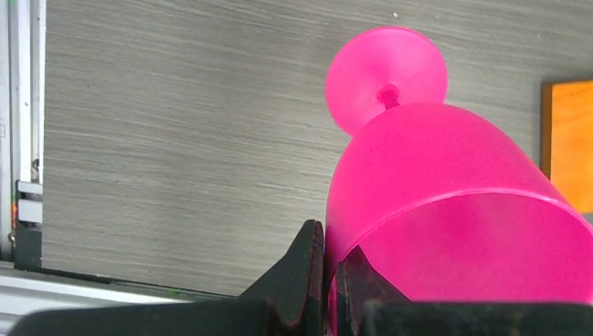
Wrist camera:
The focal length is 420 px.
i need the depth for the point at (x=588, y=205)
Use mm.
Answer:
358 millimeters
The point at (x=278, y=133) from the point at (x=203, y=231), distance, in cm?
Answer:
11.9 centimeters
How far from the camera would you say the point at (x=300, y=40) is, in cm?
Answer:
37.0 centimeters
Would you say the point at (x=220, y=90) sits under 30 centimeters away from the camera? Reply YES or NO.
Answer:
NO
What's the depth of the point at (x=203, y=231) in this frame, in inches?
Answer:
16.2 inches
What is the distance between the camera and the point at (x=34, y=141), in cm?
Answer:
42.4 centimeters
